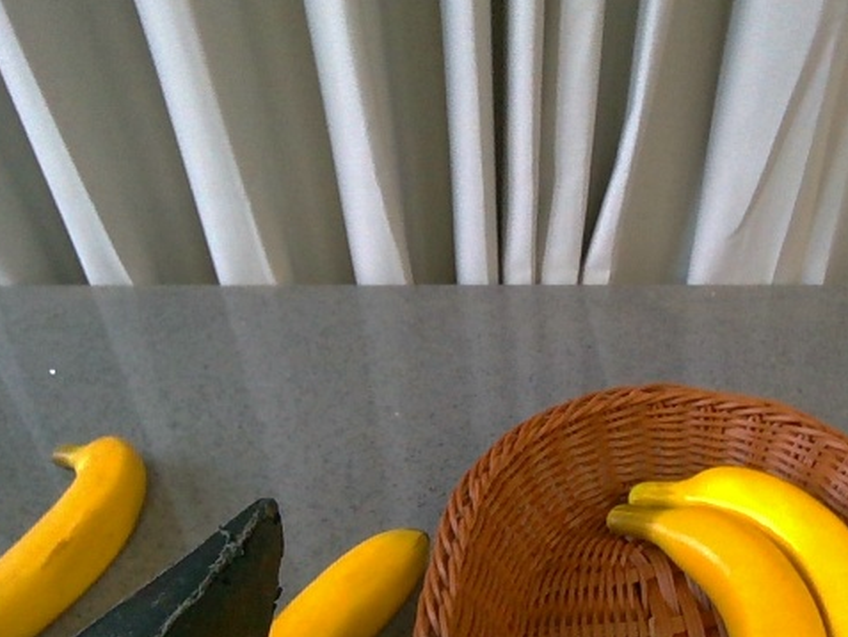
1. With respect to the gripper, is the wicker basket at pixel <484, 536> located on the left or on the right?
left
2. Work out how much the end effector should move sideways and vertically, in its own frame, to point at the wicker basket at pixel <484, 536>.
left: 2.4 centimetres and down: 16.9 centimetres
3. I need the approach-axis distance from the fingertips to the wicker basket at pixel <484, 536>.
17.4 centimetres
